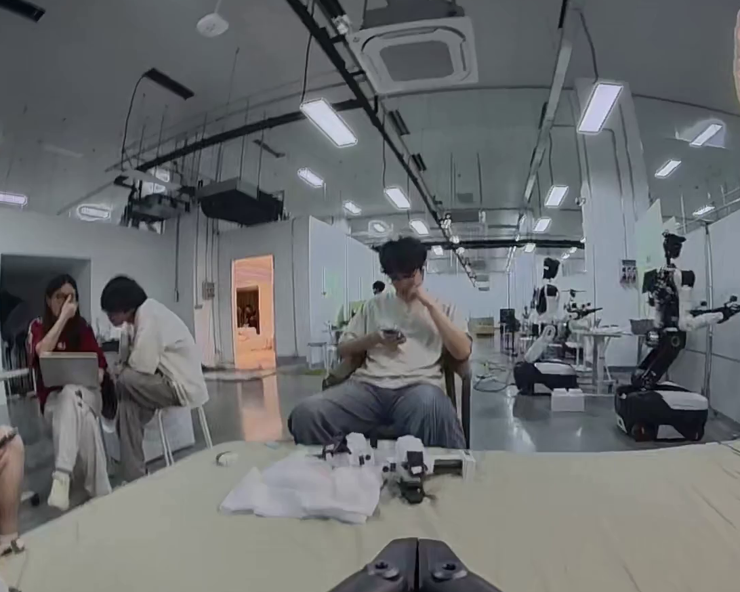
**how far is the spot at pixel (x=556, y=397) from the spot at pixel (x=142, y=97) in real life
Reply in plain English.**
It comes to 24.3 feet.

**What distance separates the spot at pixel (x=579, y=53) from the camera? Reply in plain English.**
Estimated at 14.7 feet.

**The spot at pixel (x=579, y=53) is how far from the spot at pixel (x=184, y=434)? Reply in plain English.**
21.7 feet or so.

**I want the one farther from the camera, the spot at pixel (x=142, y=97) or the spot at pixel (x=184, y=434). Reply in plain English.**
The spot at pixel (x=142, y=97).

**Which is the far one, the spot at pixel (x=499, y=207) or the spot at pixel (x=220, y=395)? Reply in plain English.**
The spot at pixel (x=499, y=207) is the more distant one.

**How far from the spot at pixel (x=299, y=198) is the spot at pixel (x=220, y=395)? Reply in plain English.**
My estimate is 15.4 feet.

